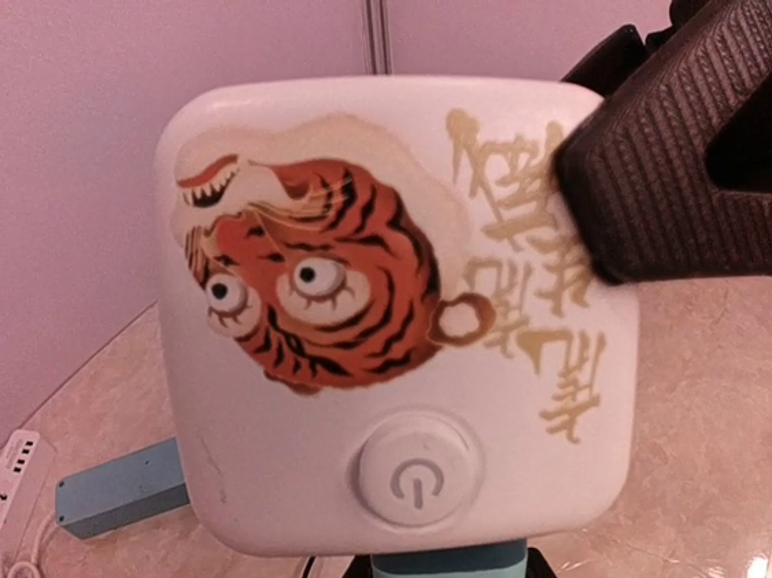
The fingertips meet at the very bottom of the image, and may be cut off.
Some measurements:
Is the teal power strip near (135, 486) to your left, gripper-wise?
yes
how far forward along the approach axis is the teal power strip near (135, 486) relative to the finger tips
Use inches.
About 6.9in.
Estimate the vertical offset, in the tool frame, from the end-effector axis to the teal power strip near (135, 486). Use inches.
6.7in down.
